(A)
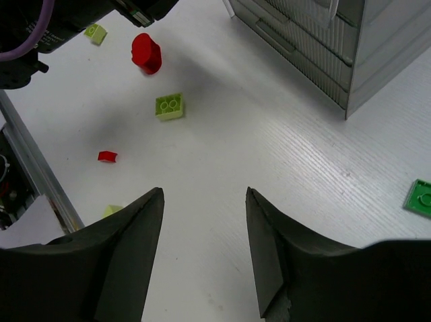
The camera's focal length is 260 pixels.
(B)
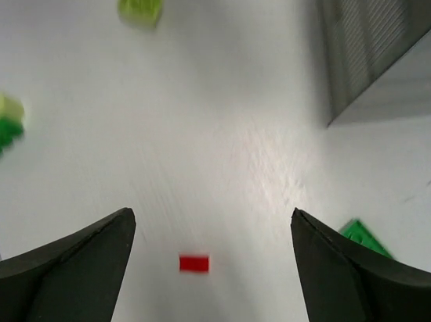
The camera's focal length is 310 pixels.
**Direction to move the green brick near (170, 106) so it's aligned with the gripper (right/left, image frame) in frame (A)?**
right

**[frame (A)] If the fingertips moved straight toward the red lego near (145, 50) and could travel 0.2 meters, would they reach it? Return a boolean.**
False

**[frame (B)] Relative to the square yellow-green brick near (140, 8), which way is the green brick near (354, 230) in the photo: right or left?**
right

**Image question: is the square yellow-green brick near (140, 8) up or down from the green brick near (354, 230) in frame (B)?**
up

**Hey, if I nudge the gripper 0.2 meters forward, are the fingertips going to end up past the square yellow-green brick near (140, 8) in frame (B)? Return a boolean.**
False

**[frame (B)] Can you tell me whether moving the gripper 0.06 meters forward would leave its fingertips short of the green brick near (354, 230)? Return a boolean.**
True

